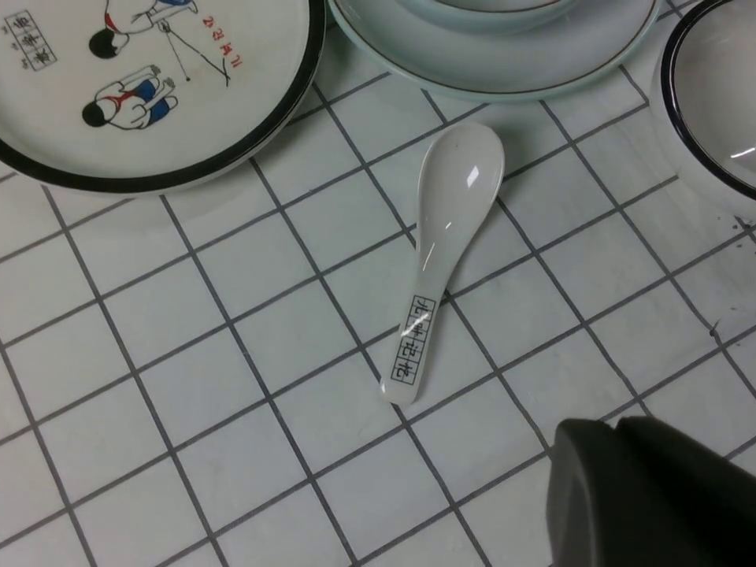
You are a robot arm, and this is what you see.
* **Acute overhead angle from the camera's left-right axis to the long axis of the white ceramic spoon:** 74 degrees
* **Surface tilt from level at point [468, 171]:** 33 degrees
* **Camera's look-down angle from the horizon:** 71 degrees
